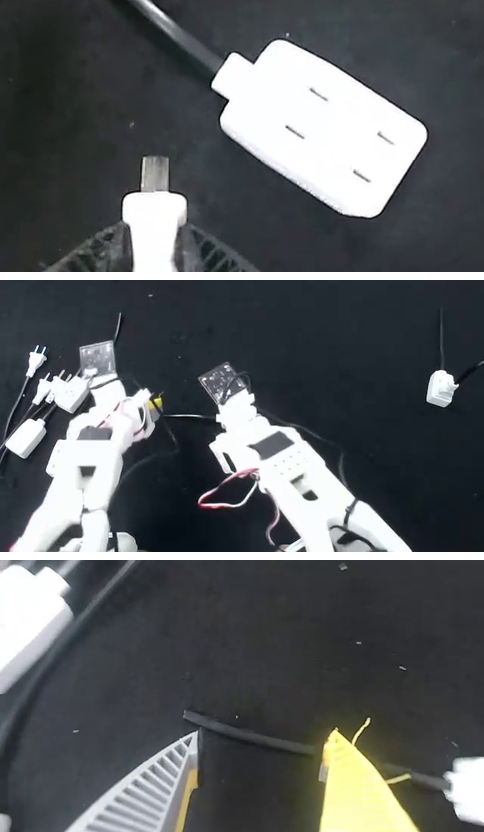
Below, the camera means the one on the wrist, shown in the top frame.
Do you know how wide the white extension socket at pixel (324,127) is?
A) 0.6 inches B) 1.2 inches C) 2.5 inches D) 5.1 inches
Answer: B) 1.2 inches
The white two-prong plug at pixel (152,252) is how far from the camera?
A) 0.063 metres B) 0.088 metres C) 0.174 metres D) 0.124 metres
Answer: D) 0.124 metres
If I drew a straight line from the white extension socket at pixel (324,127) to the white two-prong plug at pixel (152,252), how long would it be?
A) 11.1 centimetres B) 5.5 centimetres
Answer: B) 5.5 centimetres
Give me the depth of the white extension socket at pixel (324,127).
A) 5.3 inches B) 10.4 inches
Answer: A) 5.3 inches
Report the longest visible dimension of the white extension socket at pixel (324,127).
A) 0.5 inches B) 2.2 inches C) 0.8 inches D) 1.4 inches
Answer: B) 2.2 inches
